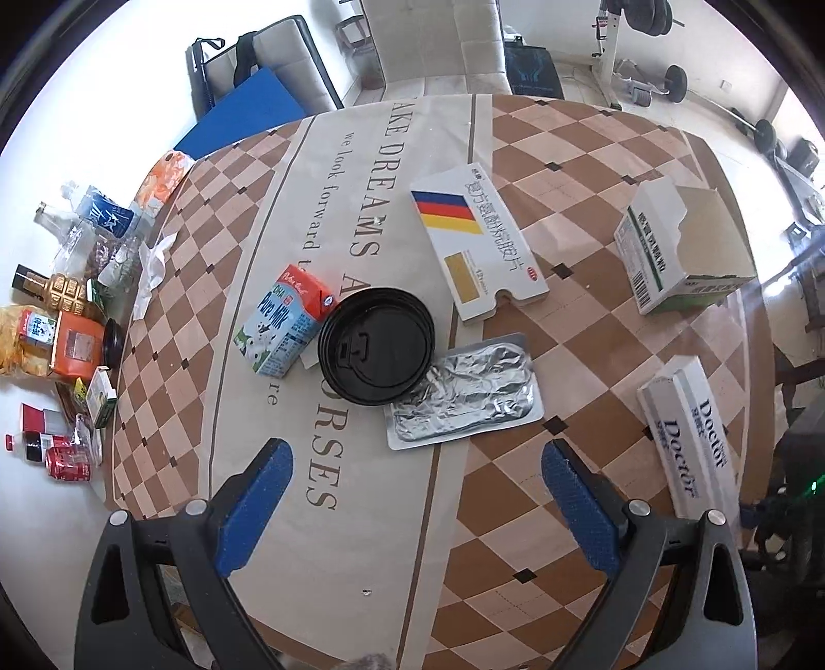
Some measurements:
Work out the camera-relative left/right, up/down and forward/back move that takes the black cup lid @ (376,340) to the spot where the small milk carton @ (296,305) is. Left: 2.4 inches, then up: 1.1 inches, then back: 0.1 inches
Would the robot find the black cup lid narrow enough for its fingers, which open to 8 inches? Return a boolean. True
